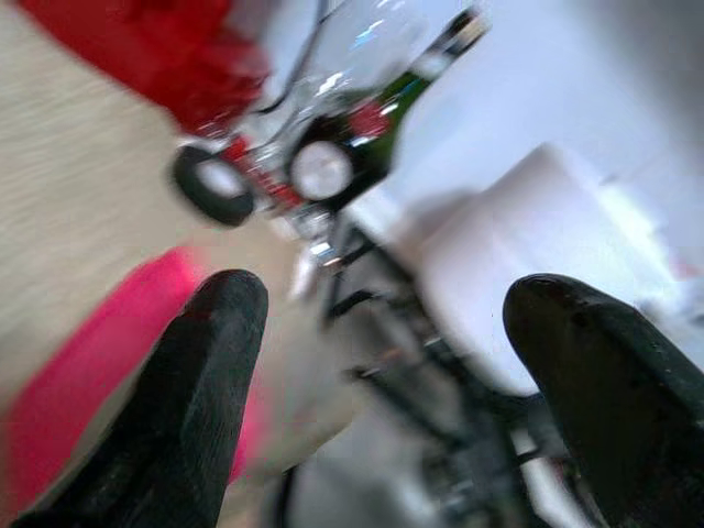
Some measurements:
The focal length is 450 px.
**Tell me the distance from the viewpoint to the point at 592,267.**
34.6 cm from the camera.

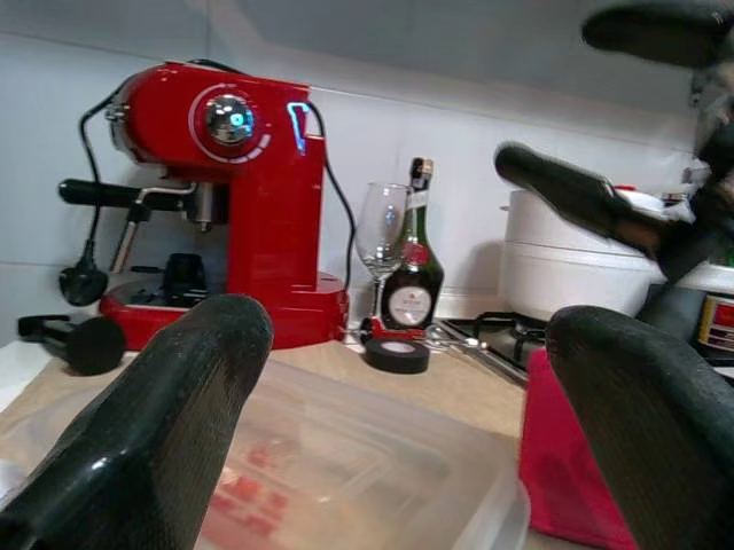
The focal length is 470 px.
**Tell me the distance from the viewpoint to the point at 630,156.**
88.6 cm from the camera.

